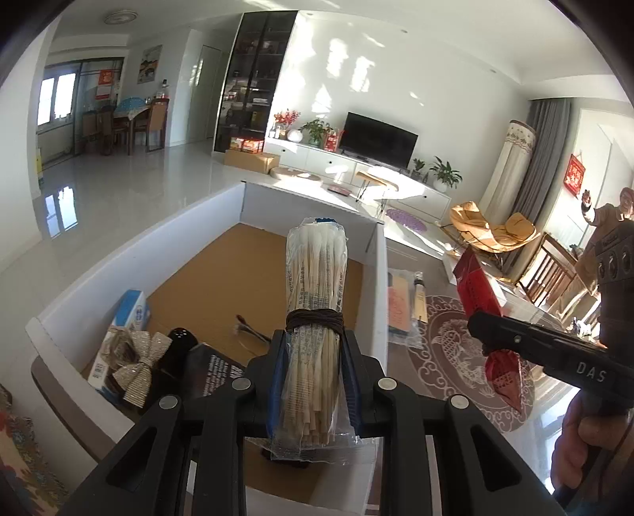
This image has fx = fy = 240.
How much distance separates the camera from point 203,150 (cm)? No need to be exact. 343 centimetres
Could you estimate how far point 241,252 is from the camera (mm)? 460 millimetres
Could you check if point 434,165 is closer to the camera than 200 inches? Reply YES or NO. YES
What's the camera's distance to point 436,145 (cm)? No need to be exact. 249 centimetres
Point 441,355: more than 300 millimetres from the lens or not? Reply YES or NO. YES
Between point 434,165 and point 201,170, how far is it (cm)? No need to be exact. 302 centimetres
